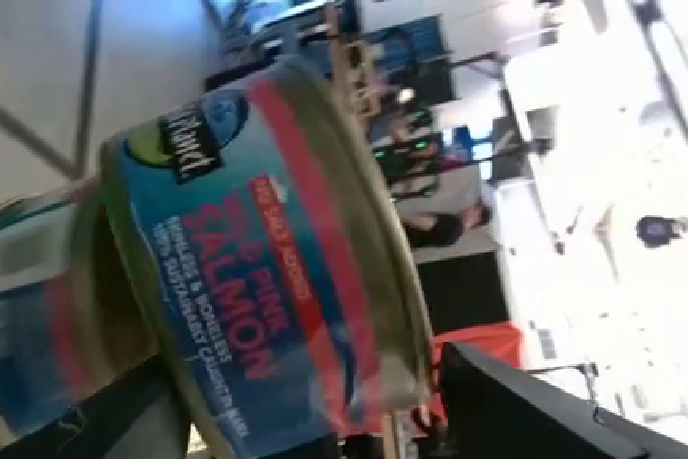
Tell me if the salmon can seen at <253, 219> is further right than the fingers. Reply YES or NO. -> NO
